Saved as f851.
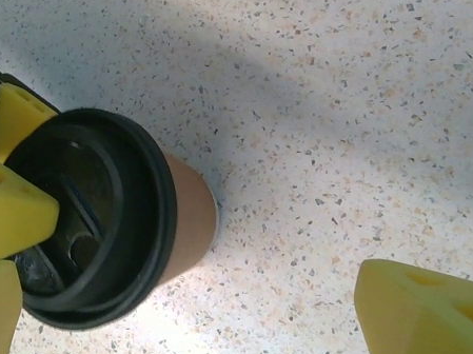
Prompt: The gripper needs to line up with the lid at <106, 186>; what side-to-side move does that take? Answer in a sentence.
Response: With respect to the gripper tips, the lateral displacement of the lid at <106, 186> is 1.1 inches to the left.

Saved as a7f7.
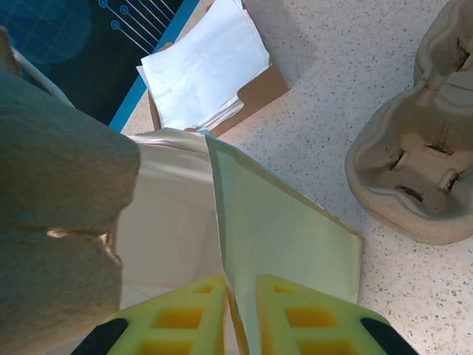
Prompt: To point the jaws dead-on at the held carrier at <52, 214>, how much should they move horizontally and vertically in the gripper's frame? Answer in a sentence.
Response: You point straight at the held carrier at <52, 214> after moving 1.7 inches to the left and 1.5 inches up.

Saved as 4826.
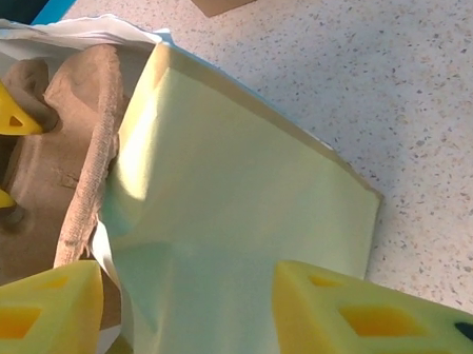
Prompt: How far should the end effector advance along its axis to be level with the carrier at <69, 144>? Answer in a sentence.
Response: Moving straight along its axis, the tool tip reaches the level of the carrier at <69, 144> after 3.4 inches.

